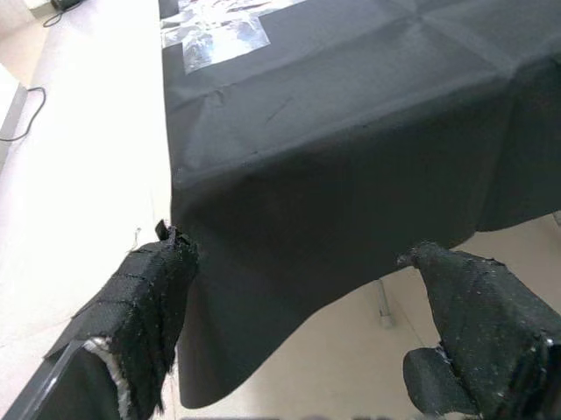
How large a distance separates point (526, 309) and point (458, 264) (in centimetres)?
2.1

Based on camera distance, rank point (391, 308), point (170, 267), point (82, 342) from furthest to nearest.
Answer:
1. point (391, 308)
2. point (170, 267)
3. point (82, 342)

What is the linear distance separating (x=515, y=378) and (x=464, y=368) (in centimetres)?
1.5

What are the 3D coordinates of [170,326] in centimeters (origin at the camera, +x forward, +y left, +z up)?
(8.1, 2.6, -2.7)

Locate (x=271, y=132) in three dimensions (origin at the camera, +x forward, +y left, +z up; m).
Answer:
(0.230, 0.009, 0.050)

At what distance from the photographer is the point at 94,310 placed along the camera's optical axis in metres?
0.065

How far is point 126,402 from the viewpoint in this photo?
0.068 meters

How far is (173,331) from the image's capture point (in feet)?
0.277

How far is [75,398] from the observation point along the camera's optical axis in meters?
0.062

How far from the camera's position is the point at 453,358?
0.082 meters

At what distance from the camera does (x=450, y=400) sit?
0.246 ft

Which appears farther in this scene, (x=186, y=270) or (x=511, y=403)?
(x=186, y=270)

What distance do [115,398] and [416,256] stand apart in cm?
8.3

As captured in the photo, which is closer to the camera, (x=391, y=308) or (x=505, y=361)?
(x=505, y=361)

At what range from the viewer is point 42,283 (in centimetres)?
104.8

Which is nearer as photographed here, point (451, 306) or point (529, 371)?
point (529, 371)

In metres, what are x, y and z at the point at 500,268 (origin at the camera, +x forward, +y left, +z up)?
(0.076, -0.046, -0.012)

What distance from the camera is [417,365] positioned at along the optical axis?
8.5 cm

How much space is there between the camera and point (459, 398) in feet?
0.246

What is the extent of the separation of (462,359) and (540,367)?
1.9 cm

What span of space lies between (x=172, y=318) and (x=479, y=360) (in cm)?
6.7

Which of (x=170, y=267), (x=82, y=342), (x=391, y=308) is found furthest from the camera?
(x=391, y=308)
